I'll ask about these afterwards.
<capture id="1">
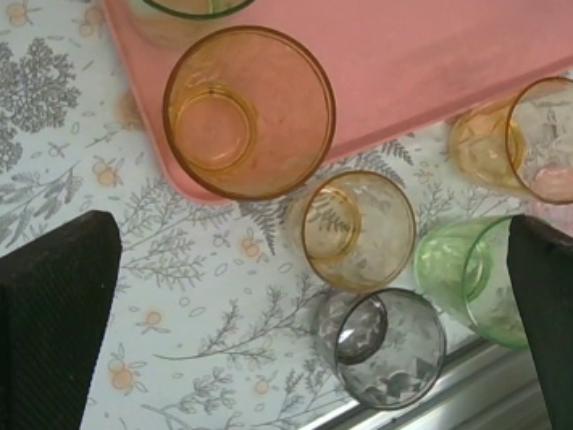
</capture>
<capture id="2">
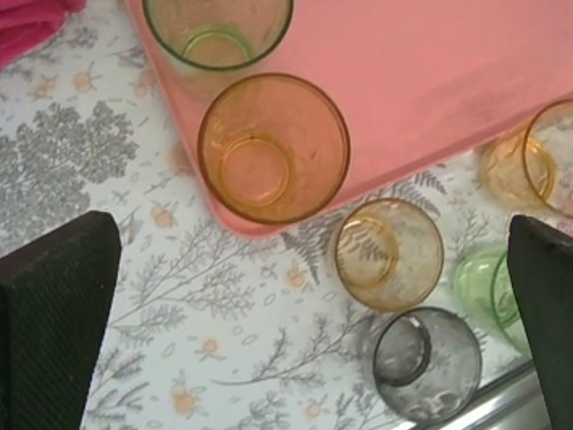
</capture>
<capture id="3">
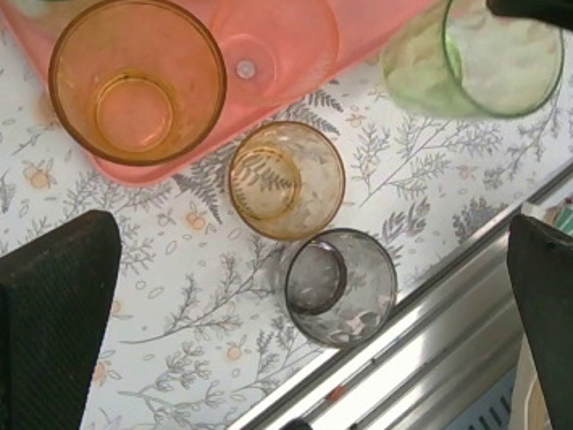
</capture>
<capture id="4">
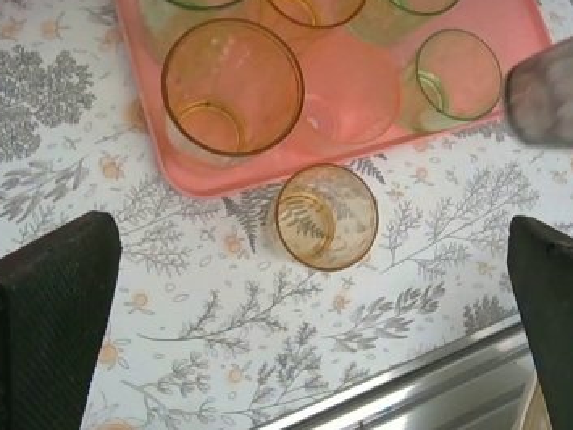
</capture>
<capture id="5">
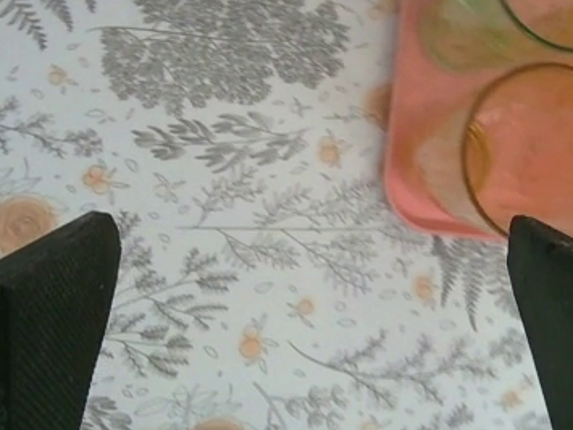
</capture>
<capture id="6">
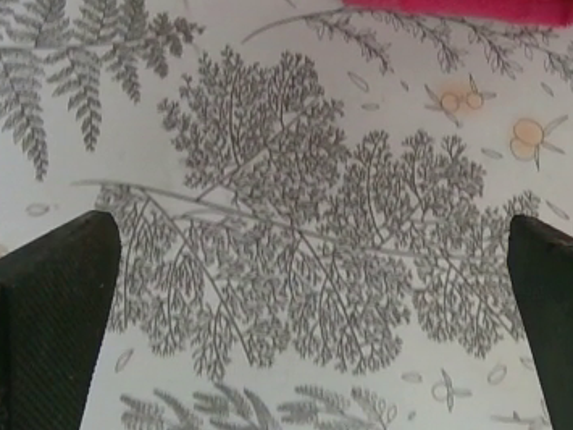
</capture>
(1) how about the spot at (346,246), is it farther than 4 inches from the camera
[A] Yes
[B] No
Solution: A
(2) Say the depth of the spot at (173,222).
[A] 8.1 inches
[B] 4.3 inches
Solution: A
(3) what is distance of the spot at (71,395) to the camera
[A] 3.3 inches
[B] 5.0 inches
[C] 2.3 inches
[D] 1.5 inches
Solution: B
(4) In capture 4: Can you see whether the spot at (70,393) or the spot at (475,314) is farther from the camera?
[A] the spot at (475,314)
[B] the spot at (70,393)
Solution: A
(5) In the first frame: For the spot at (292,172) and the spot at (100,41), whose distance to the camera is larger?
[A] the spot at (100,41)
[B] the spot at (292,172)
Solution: A
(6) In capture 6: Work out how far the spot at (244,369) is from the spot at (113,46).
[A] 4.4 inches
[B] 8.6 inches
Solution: A
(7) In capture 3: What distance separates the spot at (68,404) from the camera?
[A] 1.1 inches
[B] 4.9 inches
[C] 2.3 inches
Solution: B
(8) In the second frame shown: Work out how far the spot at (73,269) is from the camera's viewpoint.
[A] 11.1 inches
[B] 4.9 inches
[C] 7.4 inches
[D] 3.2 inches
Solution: B
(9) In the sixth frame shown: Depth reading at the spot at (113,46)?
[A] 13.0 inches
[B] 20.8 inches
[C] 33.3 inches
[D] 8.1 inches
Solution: D
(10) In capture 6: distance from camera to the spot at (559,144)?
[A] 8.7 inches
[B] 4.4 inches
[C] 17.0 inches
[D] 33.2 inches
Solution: A
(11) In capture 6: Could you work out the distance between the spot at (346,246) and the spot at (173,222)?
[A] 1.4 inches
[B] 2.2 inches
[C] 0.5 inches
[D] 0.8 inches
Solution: B
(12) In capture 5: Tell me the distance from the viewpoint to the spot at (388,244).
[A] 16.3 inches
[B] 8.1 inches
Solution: A
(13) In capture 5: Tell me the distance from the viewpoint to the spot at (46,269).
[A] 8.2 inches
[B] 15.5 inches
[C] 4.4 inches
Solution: C
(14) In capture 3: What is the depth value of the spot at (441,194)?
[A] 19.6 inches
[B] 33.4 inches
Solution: A
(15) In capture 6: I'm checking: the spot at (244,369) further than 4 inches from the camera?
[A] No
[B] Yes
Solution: B
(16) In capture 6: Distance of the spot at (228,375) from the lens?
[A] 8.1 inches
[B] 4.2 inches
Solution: A
